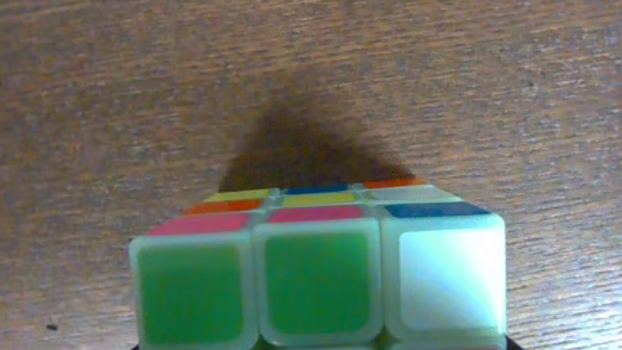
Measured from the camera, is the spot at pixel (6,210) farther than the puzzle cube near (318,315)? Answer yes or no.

yes

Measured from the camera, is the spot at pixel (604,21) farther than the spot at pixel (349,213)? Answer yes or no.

yes

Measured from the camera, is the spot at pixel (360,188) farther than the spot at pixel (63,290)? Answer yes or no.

no

